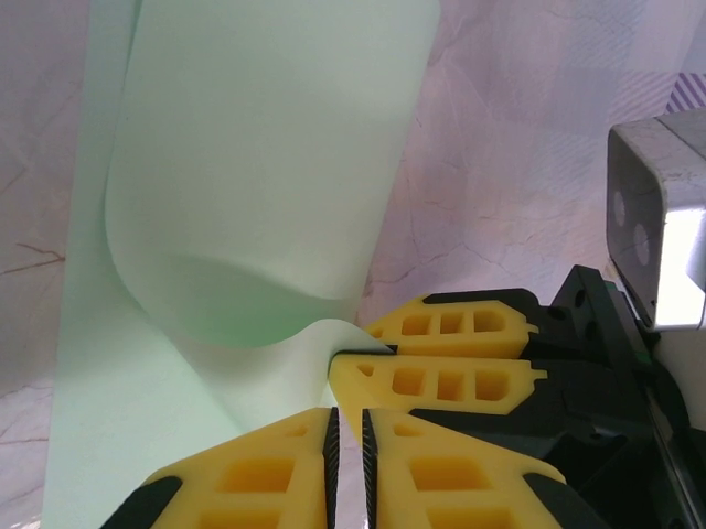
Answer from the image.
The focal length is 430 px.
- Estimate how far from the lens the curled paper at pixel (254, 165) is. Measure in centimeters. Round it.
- The depth is 11 centimeters.
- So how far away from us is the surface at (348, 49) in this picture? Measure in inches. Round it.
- Depth: 5 inches.
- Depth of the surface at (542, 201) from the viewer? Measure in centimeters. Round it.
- Close to 28 centimeters.
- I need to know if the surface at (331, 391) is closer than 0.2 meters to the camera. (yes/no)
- Yes.
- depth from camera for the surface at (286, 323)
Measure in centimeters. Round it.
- Maybe 14 centimeters.
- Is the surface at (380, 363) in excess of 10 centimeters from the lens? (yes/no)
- Yes.
